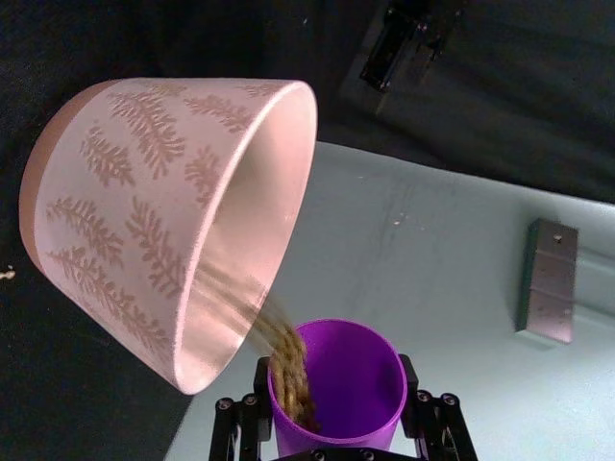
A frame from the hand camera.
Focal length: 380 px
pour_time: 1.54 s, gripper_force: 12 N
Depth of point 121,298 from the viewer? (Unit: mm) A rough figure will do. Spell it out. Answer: one hundred sixteen millimetres
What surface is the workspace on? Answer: A plain grey surface with black fabric-like material around it
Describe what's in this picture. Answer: A robot gripper holds a purple cup as brownish grains pour between it and a tilted pink pot with a leaf pattern.
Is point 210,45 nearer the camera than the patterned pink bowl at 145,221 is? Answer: no
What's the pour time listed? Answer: The pour time is 1.54 s.
